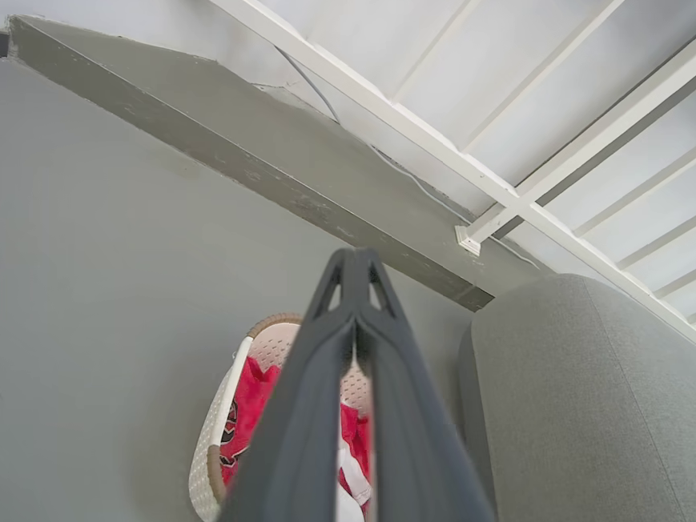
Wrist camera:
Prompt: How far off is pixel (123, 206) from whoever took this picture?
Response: Approx. 589mm.

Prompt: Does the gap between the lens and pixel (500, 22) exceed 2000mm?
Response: No.

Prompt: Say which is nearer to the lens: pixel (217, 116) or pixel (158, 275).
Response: Pixel (158, 275).

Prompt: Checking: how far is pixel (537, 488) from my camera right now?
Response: Approx. 506mm.

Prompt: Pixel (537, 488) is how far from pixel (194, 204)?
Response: Approx. 659mm.

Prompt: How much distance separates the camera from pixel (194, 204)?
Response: Approx. 671mm.

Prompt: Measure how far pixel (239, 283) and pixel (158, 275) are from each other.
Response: Approx. 124mm.

